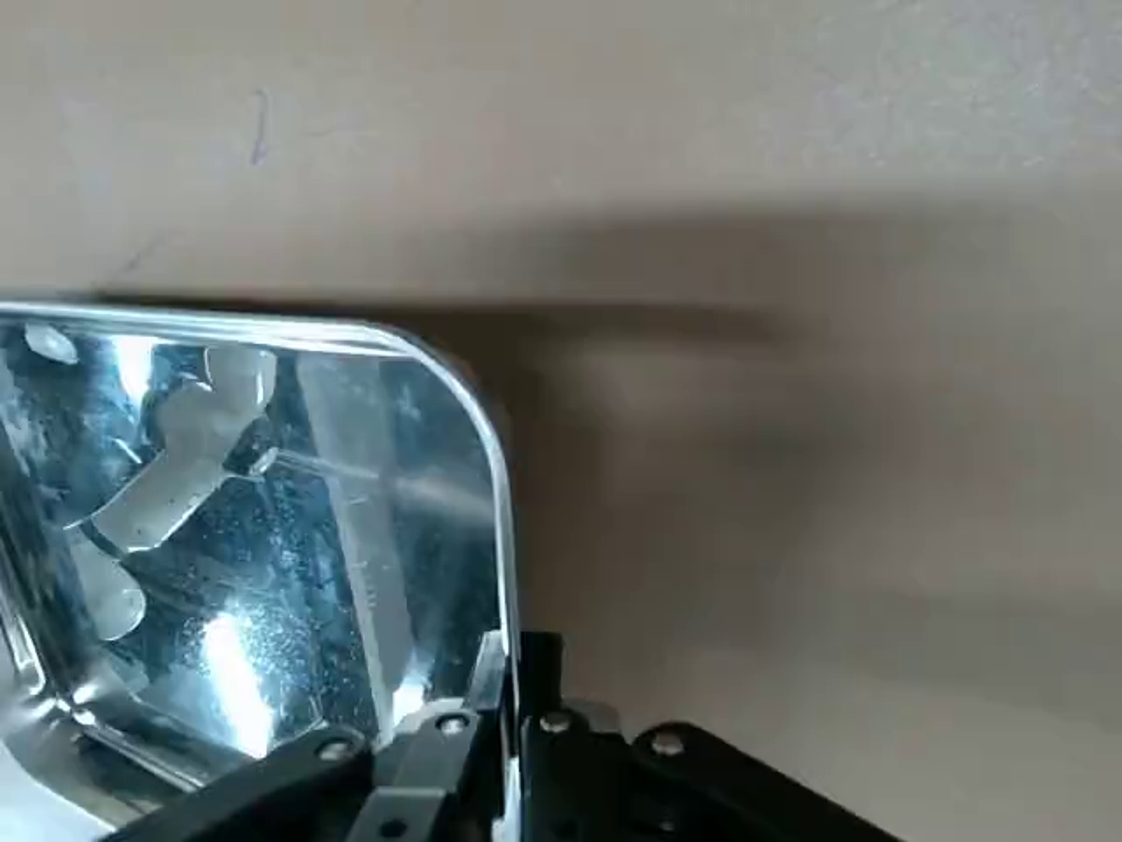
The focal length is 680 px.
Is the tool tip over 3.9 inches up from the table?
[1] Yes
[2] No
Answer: 2
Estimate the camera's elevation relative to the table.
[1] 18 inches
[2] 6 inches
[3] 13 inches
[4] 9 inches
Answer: 2
